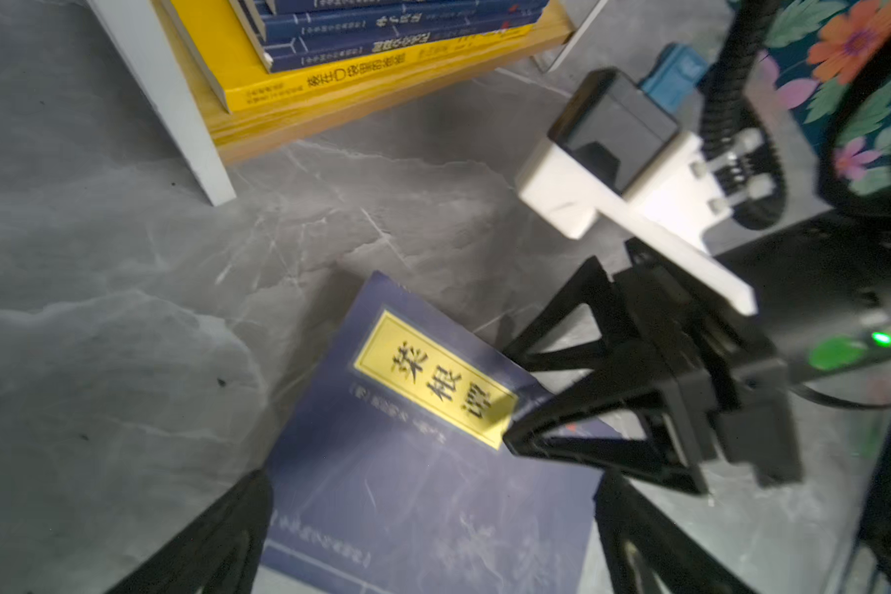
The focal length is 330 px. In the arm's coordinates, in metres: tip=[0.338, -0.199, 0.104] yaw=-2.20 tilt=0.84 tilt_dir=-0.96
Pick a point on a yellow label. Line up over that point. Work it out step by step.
Yellow label: pixel (403, 360)
Where the gripper would land: (380, 462)
Offset right in the picture ~ 0.008 m
Offset up in the picture ~ 0.044 m
Picture right, in the arm's axes = (cos(yaw), sin(yaw)) = (cos(-2.20), sin(-2.20)) = (-0.589, -0.808)
Picture up, in the arm's axes = (-sin(yaw), cos(yaw)) = (0.808, -0.589)
Move = offset right * picture right + offset up * picture up = 0.008 * (-0.589, -0.808) + 0.044 * (0.808, -0.589) = (0.031, -0.032) m
New position = tip + move = (0.338, -0.199) + (0.031, -0.032) = (0.369, -0.231) m
Length of the move = sqrt(0.031**2 + (-0.032)**2) = 0.045 m
Lined up to begin with (within 0.02 m)? 0.045 >= 0.02, so no
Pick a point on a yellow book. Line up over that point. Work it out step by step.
Yellow book: pixel (209, 27)
Where the gripper would land: (380, 462)
Offset right in the picture ~ -0.090 m
Offset up in the picture ~ 0.167 m
Picture right, in the arm's axes = (cos(yaw), sin(yaw)) = (cos(-2.20), sin(-2.20)) = (-0.589, -0.808)
Picture up, in the arm's axes = (-sin(yaw), cos(yaw)) = (0.808, -0.589)
Move = offset right * picture right + offset up * picture up = -0.090 * (-0.589, -0.808) + 0.167 * (0.808, -0.589) = (0.188, -0.026) m
New position = tip + move = (0.338, -0.199) + (0.188, -0.026) = (0.526, -0.225) m
Length of the move = sqrt(0.188**2 + (-0.026)**2) = 0.190 m
Lined up to begin with (within 0.02 m)? 0.190 >= 0.02, so no
